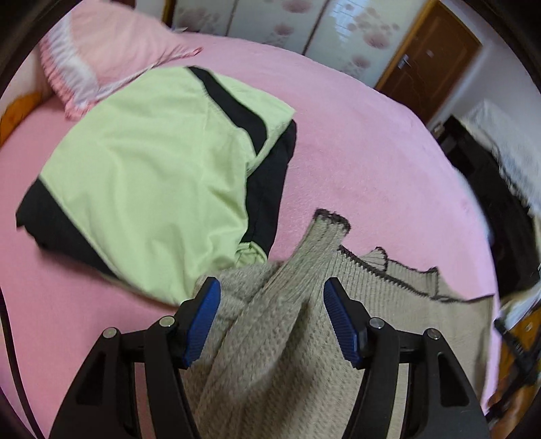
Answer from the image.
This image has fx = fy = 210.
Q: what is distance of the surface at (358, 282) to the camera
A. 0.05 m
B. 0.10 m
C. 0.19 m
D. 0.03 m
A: C. 0.19 m
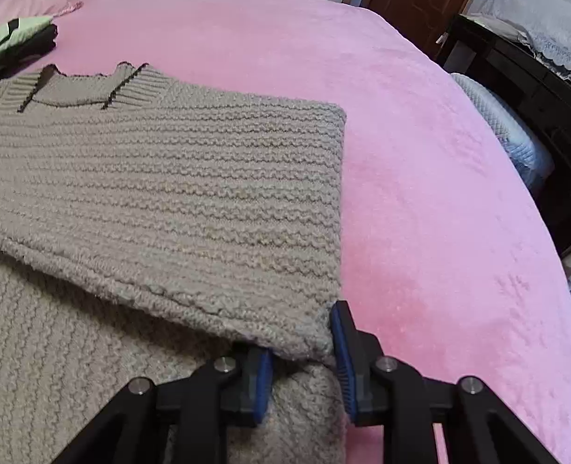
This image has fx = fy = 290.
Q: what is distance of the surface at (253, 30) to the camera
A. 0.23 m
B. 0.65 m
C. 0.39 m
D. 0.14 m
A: C. 0.39 m
